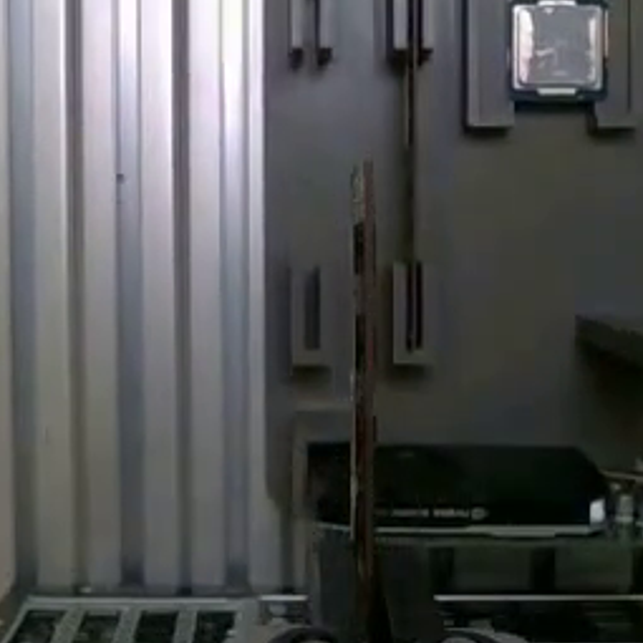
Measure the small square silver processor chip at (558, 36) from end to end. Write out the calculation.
Real span: about 3.5 cm
Edge pixels: (558, 1), (558, 99)
Apparent span = 99 - 1 = 98 px
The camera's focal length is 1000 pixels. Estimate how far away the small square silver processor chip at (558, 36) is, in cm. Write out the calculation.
Depth = focal length * real span / apparent span = 1000 * 3.5 / 98 = 35.7 cm
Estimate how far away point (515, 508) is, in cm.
30.0
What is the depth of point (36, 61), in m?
0.370
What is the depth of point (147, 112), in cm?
37.1
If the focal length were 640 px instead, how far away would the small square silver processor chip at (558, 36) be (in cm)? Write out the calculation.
Depth = focal length * real span / apparent span = 640 * 3.5 / 98 = 22.9 cm
